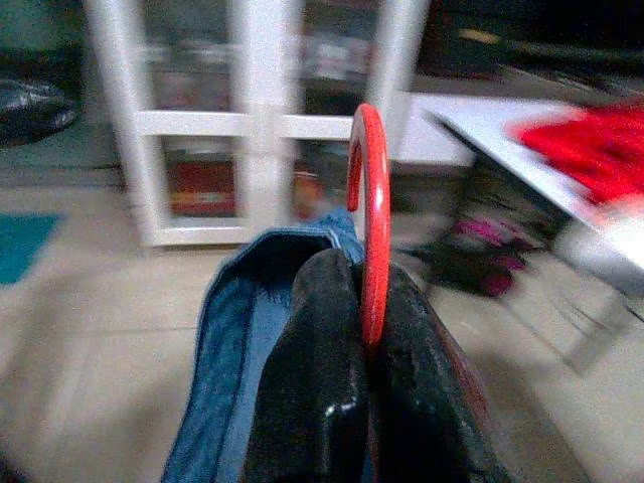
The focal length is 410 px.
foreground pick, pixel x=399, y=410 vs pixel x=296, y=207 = pixel x=399, y=410
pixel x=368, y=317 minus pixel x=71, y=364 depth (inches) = -33.3
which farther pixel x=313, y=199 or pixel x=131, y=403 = pixel x=313, y=199
